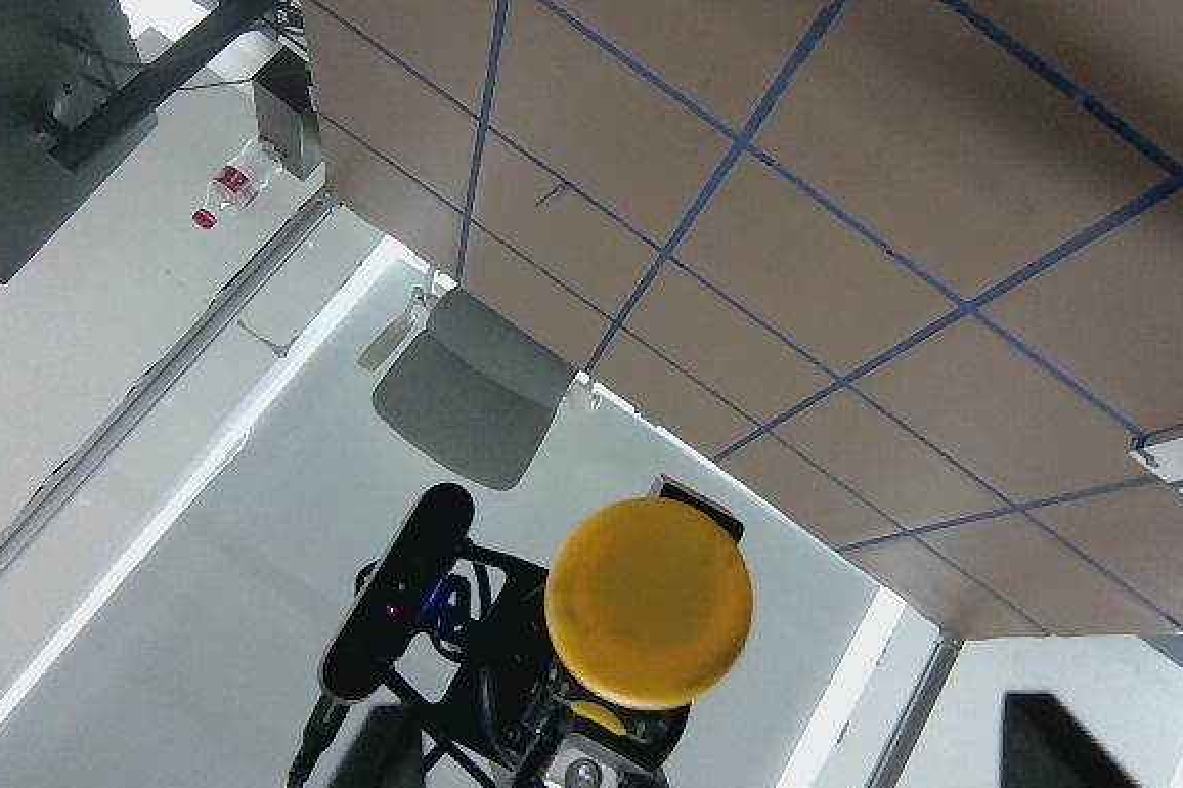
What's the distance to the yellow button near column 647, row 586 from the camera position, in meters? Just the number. 0.184
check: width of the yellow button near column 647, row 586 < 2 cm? Nope
